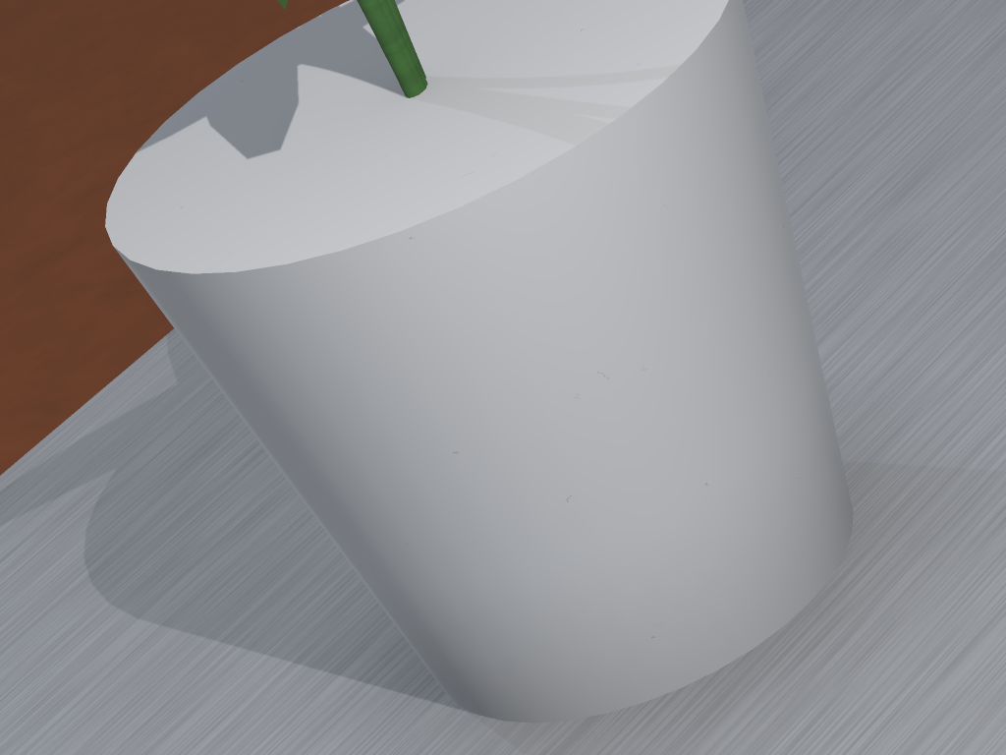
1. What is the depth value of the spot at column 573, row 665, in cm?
78.1 cm, roughly.
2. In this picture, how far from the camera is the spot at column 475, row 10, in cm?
80.3 cm.
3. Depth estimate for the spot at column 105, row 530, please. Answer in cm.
95.7 cm, roughly.
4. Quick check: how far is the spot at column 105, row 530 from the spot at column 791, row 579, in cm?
About 22.7 cm, straight-line.
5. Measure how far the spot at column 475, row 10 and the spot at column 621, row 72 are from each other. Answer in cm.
That's roughly 6.9 cm.
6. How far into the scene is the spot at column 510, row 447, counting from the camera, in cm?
The spot at column 510, row 447 sits about 74.8 cm away.
